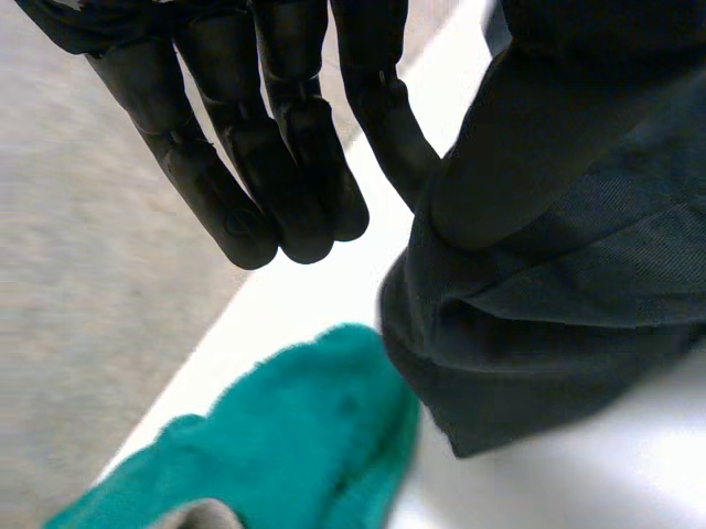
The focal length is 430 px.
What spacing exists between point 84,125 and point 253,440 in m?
0.377

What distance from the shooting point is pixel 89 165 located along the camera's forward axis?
18.21 inches

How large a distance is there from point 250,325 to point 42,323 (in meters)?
0.217

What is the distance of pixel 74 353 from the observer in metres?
0.477

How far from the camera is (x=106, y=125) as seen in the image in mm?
466

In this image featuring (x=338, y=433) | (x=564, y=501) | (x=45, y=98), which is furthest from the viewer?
(x=45, y=98)

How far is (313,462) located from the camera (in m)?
0.250

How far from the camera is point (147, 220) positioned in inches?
19.78

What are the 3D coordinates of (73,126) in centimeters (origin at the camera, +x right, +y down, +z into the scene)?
(-29.4, -14.9, 44.9)

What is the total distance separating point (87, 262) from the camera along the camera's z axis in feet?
1.551

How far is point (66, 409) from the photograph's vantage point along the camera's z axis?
480 millimetres

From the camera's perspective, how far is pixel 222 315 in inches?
22.35

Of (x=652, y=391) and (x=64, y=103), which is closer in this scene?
(x=652, y=391)

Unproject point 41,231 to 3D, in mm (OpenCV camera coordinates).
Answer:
(-325, -38, 445)

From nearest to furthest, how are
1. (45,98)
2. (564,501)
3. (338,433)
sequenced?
(564,501), (338,433), (45,98)

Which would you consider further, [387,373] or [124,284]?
[124,284]

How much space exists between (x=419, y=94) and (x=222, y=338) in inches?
16.63

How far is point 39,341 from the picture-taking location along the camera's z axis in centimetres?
45.7

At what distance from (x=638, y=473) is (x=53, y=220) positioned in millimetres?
529

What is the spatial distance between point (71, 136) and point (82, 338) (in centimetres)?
22.0

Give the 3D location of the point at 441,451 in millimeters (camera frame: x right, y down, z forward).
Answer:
(47, 97, 229)

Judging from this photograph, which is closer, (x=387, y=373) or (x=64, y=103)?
(x=387, y=373)

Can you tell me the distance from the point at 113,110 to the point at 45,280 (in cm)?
19.6
